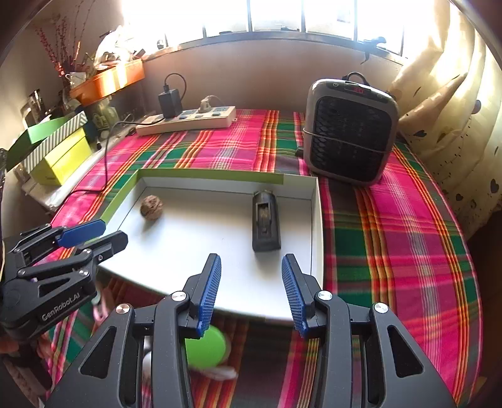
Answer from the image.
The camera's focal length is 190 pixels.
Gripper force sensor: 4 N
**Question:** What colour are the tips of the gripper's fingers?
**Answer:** Blue

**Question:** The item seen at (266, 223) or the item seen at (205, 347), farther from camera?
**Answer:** The item seen at (266, 223).

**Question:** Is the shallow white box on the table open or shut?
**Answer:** Open

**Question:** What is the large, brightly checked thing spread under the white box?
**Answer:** It is a plaid tablecloth covering the table.

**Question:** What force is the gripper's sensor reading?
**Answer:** The gripper force sensor reads 4 N.

